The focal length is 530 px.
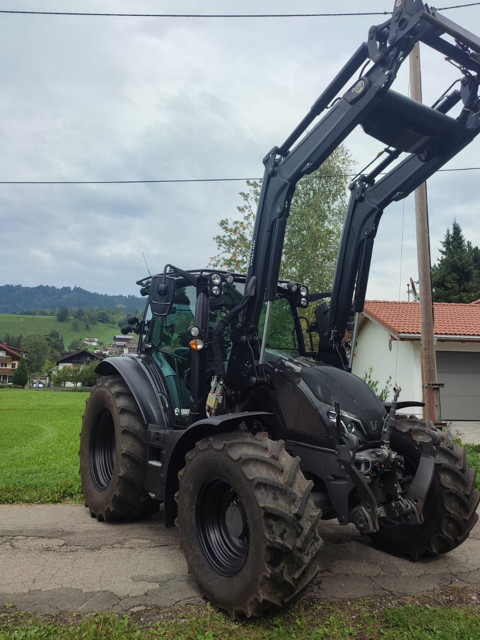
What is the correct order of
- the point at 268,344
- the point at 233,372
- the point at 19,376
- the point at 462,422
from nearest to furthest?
the point at 233,372 → the point at 268,344 → the point at 462,422 → the point at 19,376

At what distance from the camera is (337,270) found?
5394mm

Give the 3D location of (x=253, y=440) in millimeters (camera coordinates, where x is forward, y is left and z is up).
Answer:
(3799, -98, -855)

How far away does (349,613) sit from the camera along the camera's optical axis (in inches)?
145

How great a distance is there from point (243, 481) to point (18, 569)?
2.27 meters

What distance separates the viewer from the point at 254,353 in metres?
4.65

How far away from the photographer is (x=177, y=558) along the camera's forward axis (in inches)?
188

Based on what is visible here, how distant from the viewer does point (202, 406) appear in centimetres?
487

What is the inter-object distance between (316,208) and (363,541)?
1993 centimetres

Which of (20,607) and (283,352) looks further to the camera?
(283,352)

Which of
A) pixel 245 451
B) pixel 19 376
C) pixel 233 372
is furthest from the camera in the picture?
pixel 19 376

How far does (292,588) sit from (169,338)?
2989 millimetres

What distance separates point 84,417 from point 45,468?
2680 millimetres

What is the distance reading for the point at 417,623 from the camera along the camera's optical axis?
350 cm

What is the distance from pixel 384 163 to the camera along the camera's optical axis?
16.8ft

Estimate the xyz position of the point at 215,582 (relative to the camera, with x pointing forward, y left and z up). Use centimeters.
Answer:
(380, 17, -184)

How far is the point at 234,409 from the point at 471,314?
61.8 feet

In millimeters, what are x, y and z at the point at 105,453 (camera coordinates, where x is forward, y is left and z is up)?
(6398, 1595, -1587)

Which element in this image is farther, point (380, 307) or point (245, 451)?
point (380, 307)

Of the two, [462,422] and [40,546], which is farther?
[462,422]

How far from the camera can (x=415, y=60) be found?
985 cm

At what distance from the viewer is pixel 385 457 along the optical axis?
4.03 meters

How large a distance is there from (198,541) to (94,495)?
2.35 meters
